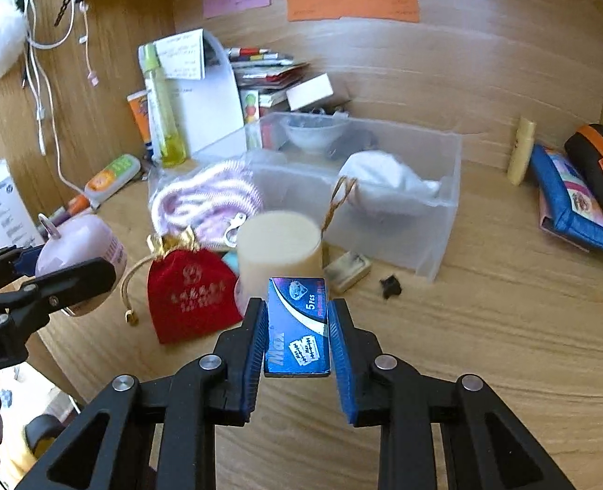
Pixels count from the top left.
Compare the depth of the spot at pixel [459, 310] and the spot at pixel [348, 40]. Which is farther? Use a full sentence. Of the spot at pixel [459, 310] and the spot at pixel [348, 40], the one with the larger depth is the spot at pixel [348, 40].
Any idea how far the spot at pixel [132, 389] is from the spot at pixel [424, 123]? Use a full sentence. Measured in 3D, the distance from the spot at pixel [132, 389] to the spot at pixel [424, 123] is 46.7 centimeters.
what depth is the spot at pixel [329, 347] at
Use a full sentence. The spot at pixel [329, 347] sits 11.4 centimeters from the camera.
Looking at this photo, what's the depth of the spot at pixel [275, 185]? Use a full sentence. The depth at the spot at pixel [275, 185] is 24.9 centimeters.
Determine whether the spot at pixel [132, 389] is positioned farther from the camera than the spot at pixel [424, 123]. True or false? false
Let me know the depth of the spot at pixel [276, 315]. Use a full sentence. The spot at pixel [276, 315] sits 12.3 centimeters from the camera.
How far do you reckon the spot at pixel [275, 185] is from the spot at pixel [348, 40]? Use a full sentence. The 3D distance between the spot at pixel [275, 185] and the spot at pixel [348, 40] comes to 29.9 centimeters.
